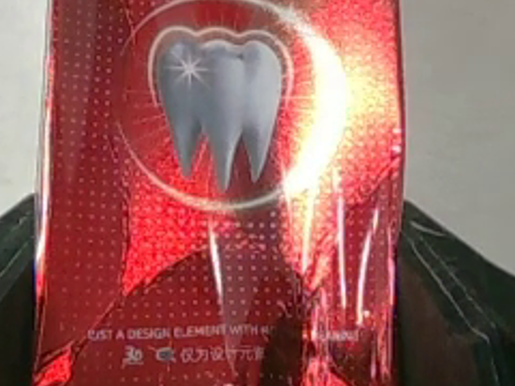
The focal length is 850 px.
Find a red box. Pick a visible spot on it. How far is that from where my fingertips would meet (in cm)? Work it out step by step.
Where the fingertips would meet: pixel (204, 194), depth ≈ 14.9 cm
Red box: pixel (222, 166), depth ≈ 12.5 cm
Forward = object depth − fingertip depth = 12.5 − 14.9 = -2.4 cm
Right of the fingertips ≈ 0.3 cm
Down from the fingertips ≈ -0.7 cm
Total distance = √(forward² + right² + down²) = √((-2.4)² + 0.3² + (-0.7)²) = 2.5 cm
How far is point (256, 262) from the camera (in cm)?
12.0
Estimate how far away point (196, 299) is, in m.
0.118
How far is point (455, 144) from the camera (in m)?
0.342
